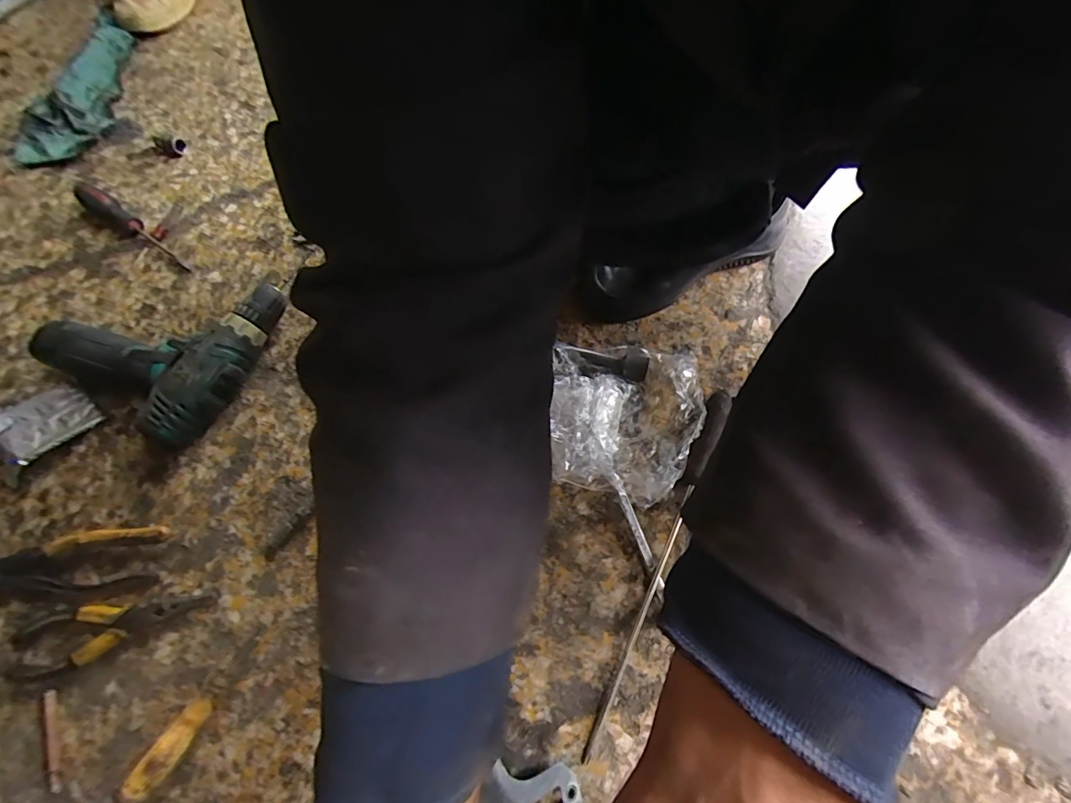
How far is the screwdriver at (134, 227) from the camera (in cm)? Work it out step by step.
Edges: (72, 192), (190, 269)
Actual size across the line of sight ≈ 17.5 cm
Size in pixels = √((190 - 72)² + (269 - 192)²) = 141 px
Focal length ≈ 450 px
Depth = focal length · actual size / size in pixels = 450 · 17.5 / 141 = 55.9 cm
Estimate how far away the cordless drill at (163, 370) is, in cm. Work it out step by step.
Edges: (29, 352), (287, 306)
Actual size across the line of sight ≈ 28.4 cm
Size in pixels = √((287 - 29)² + (352 - 306)²) = 262 px
Depth = focal length · actual size / size in pixels = 450 · 28.4 / 262 = 48.8 cm
